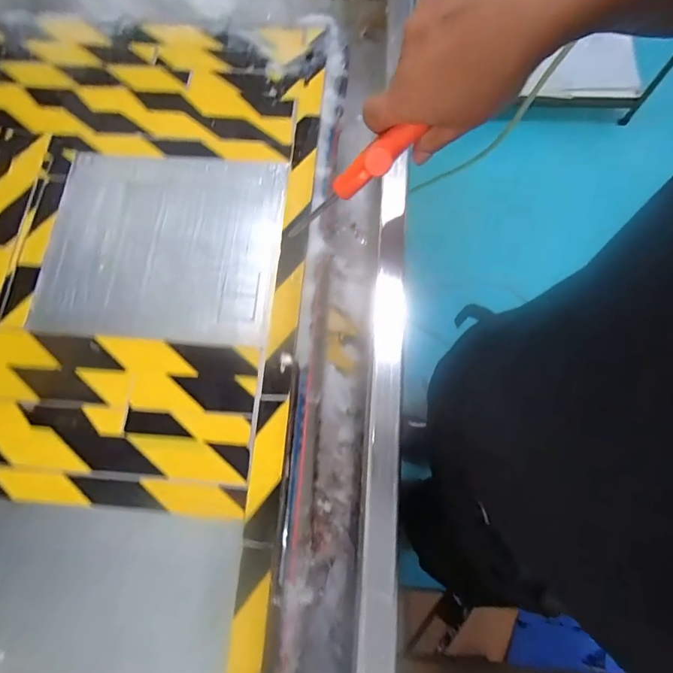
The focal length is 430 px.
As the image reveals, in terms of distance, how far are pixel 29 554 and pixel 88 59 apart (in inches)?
24.99

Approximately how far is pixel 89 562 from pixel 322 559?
0.287m

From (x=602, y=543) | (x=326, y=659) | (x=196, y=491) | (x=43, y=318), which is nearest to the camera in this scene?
(x=602, y=543)

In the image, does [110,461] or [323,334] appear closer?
[110,461]

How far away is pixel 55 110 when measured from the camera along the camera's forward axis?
22.69 inches

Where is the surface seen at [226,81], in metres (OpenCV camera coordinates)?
(-0.151, -0.350, 0.581)

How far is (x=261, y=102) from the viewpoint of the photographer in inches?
22.64

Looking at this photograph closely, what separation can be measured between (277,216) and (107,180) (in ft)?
0.752

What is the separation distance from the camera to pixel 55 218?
0.525 metres

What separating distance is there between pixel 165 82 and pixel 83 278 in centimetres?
29.9

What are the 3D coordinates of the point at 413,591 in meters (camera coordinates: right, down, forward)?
(0.168, 0.561, 0.958)

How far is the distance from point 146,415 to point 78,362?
3.99 inches

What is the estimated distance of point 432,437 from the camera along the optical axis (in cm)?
52.9

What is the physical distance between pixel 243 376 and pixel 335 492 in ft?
0.895

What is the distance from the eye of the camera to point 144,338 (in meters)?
0.482

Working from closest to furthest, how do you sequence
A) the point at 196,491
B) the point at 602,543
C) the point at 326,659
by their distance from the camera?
1. the point at 602,543
2. the point at 196,491
3. the point at 326,659

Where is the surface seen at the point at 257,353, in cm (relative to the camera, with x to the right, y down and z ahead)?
(-8.8, 1.8, 47.6)

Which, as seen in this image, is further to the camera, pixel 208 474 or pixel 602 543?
pixel 208 474

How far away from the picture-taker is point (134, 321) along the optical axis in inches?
19.13

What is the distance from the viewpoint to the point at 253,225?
0.520 metres

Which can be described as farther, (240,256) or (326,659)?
(326,659)

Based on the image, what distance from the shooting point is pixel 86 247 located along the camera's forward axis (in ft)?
1.697

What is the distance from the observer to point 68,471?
17.39 inches
